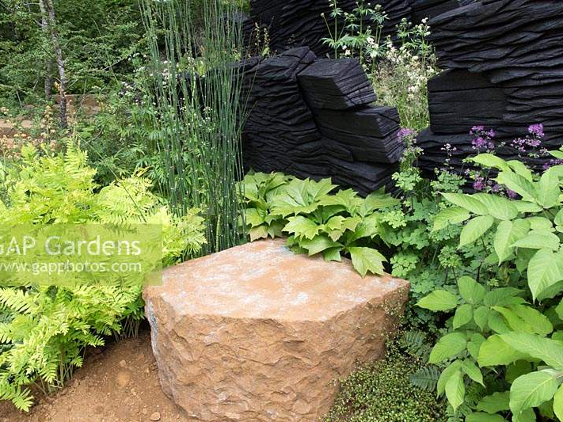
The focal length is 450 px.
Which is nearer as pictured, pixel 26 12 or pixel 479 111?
pixel 479 111

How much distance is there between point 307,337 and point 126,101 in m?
2.51

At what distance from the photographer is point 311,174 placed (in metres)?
3.05

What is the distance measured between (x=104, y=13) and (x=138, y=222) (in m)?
3.96

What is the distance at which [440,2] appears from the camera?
13.9 ft

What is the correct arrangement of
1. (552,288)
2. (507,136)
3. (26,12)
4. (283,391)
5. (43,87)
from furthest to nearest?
(43,87) → (26,12) → (507,136) → (283,391) → (552,288)

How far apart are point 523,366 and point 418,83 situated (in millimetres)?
2239

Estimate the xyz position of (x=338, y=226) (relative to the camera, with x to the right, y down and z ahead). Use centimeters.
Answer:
(28, 7, 223)

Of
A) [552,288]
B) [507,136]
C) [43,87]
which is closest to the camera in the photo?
[552,288]

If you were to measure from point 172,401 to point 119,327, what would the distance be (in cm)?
41

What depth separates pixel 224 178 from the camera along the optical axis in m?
2.46

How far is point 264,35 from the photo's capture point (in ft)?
15.1

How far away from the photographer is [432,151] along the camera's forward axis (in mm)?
2481

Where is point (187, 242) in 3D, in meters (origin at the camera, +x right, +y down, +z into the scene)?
(-0.46, 0.16, 2.24)

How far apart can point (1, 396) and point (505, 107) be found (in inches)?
103

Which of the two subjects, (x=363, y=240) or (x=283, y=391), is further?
(x=363, y=240)

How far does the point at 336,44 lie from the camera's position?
3.89m

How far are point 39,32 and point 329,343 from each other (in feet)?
11.1

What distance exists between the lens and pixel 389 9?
4.32m

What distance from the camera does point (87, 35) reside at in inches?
200

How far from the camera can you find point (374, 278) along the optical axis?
81.0 inches

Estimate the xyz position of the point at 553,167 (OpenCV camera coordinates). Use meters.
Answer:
(0.83, -0.13, 1.37)

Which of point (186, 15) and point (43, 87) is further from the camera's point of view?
point (43, 87)
